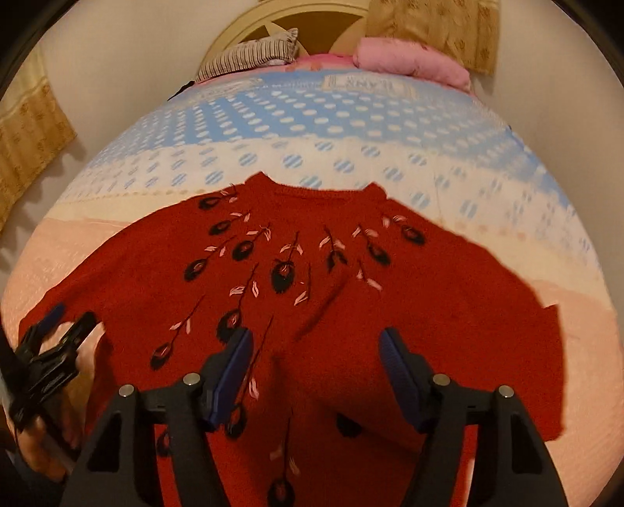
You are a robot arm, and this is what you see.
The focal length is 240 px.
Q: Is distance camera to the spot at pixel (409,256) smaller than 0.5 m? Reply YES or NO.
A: YES
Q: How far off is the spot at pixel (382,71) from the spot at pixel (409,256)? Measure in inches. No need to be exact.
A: About 40 in apart.
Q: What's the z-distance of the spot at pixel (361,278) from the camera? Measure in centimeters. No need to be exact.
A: Estimated at 20 cm.
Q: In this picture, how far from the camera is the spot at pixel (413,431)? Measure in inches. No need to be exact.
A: The spot at pixel (413,431) sits about 5 in away.
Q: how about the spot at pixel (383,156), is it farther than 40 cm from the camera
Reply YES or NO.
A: NO
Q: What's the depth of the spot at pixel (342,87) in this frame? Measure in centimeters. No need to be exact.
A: About 58 cm.
